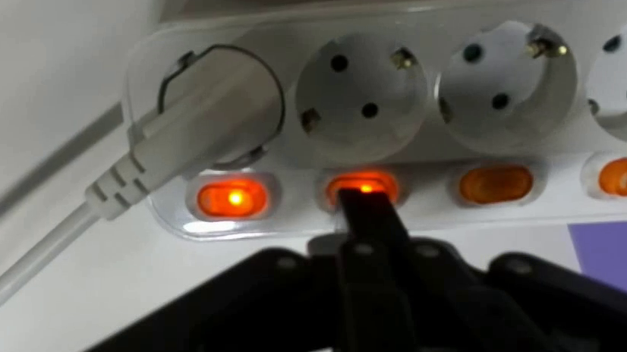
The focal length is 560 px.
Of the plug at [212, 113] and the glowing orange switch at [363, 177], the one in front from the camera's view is the plug.
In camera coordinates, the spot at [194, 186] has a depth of 0.18 m.
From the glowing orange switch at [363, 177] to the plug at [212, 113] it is 0.05 m.
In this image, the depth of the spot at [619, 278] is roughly 0.24 m.
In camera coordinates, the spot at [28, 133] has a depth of 0.21 m.
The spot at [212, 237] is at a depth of 0.19 m.
